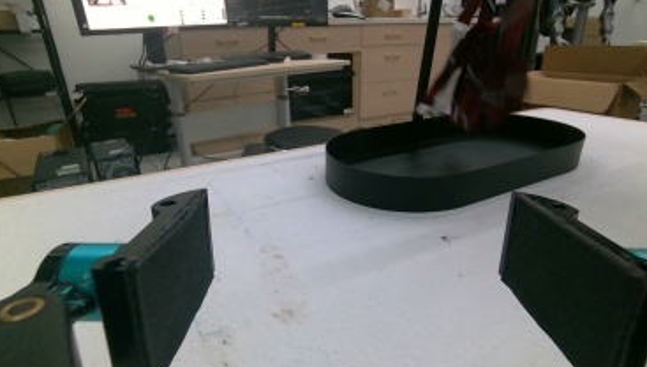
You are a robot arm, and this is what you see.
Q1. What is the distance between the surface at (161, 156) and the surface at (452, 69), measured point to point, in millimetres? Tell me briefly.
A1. Estimated: 2510 mm.

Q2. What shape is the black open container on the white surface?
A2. An elongated oval

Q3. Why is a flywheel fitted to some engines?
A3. It stores rotational energy to keep the engine turning smoothly between power strokes.

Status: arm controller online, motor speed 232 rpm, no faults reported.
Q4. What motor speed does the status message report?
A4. 232 rpm

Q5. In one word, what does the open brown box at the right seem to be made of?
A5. Cardboard

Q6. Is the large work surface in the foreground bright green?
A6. No, it's white

